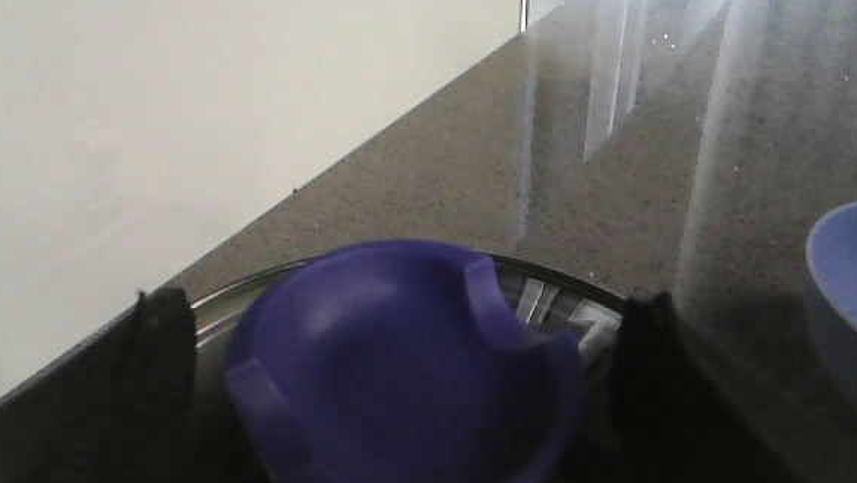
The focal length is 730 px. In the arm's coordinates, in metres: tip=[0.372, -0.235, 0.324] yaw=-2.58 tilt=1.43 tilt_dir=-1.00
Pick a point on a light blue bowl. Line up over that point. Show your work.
Light blue bowl: at (851, 322)
Going straight down, the gripper lands at: (413, 412)
Error right in the picture ≈ 0.171 m
Error up in the picture ≈ 0.138 m
Picture right, in the arm's axes = (cos(yaw), sin(yaw)) = (cos(-2.58), sin(-2.58)) = (-0.846, -0.533)
Picture up, in the arm's axes = (-sin(yaw), cos(yaw)) = (0.533, -0.846)
Move = error right × picture right + error up × picture up = 0.171 × (-0.846, -0.533) + 0.138 × (0.533, -0.846) = (-0.071, -0.208) m
Goal = tip + move = (0.372, -0.235) + (-0.071, -0.208) = (0.301, -0.443) m
Distance to move = √((-0.071)² + (-0.208)²) = 0.220 m
Already lined up (within 0.02 m)? 0.220 ≥ 0.02, so no
